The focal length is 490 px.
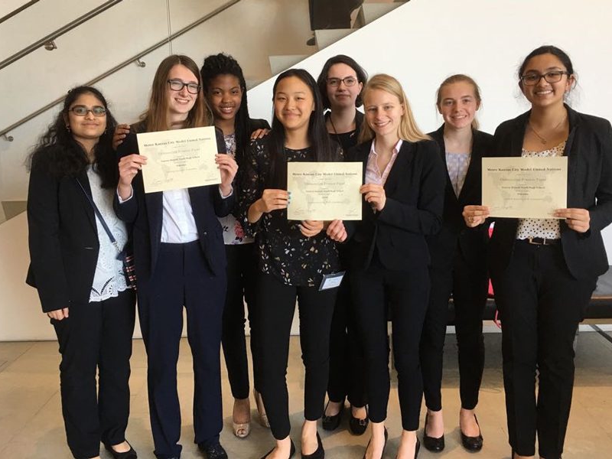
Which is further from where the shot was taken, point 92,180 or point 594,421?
point 594,421

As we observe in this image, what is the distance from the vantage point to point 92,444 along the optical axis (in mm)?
1999

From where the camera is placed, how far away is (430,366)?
82.3 inches

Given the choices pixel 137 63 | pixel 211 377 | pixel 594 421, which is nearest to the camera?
pixel 211 377

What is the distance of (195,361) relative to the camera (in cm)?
201

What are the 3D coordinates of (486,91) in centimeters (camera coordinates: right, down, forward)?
(123, -94, 328)

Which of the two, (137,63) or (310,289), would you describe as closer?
(310,289)

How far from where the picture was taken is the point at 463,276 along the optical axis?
6.69 feet

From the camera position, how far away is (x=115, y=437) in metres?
2.16

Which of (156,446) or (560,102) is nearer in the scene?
(560,102)

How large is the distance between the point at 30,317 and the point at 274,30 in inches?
107

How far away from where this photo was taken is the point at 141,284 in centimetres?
186

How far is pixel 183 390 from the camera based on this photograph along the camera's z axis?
2821 millimetres

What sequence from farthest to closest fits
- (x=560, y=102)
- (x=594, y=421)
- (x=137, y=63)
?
(x=137, y=63), (x=594, y=421), (x=560, y=102)

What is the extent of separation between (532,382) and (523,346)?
0.16 m

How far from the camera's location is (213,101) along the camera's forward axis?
6.75 ft

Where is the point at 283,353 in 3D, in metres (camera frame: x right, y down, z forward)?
(-0.09, 0.49, 1.93)

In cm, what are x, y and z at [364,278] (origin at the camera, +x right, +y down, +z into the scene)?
(22, 19, 185)

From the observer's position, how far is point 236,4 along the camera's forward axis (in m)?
3.46

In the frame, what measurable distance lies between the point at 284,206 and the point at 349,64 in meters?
0.81

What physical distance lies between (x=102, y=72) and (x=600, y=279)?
3.61m

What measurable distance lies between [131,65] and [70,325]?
2.14 m

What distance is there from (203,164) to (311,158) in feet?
1.28
